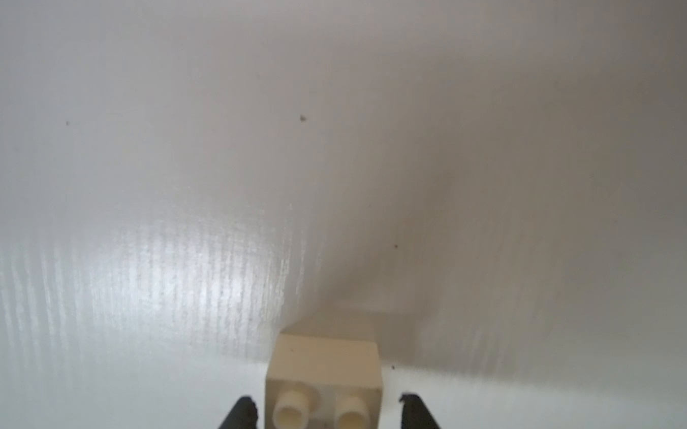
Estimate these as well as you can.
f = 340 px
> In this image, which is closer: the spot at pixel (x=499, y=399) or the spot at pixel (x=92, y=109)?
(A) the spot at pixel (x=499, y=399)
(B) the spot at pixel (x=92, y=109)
(B)
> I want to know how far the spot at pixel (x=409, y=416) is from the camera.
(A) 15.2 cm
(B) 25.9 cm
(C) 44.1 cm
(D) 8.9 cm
(D)
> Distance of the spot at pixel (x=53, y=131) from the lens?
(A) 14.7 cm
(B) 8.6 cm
(B)
